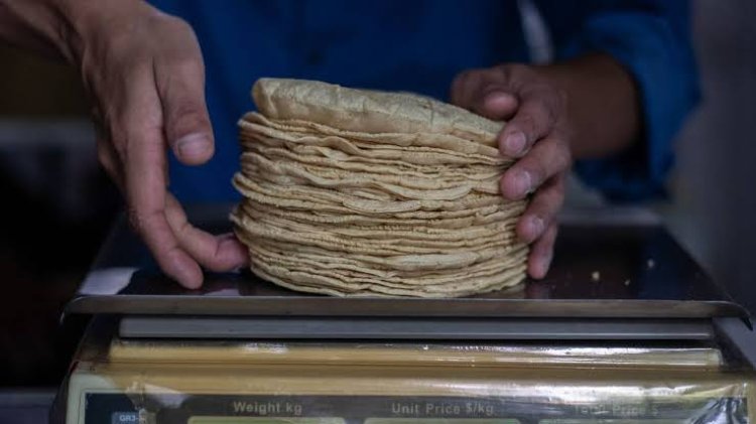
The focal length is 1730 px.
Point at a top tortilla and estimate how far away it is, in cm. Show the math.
Pixel: (369, 111)
Opposite edges: (252, 93), (500, 129)
Size in the image = √((500 - 252)² + (129 - 93)²) = 251 px
Real size ≈ 12.5 cm
Distance = focal length × real size / size in the image = 1730 × 12.5 / 251 = 86.2 cm
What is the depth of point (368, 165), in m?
0.860
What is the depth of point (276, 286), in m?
0.883
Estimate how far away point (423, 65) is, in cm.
123.0
